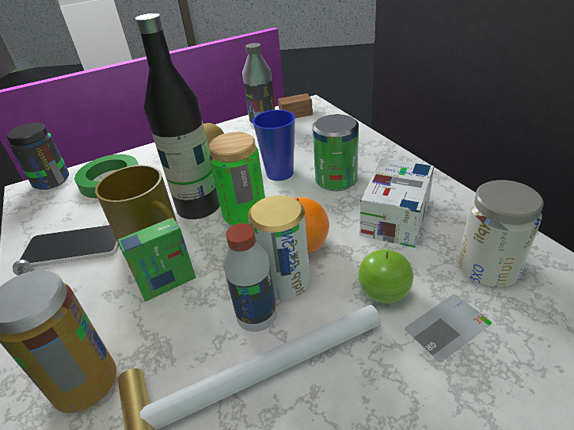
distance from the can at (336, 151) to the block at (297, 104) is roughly 31 centimetres
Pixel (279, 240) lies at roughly 46 centimetres from the camera.
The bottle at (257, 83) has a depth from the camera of 84 centimetres.
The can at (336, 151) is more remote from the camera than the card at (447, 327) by 18 centimetres.
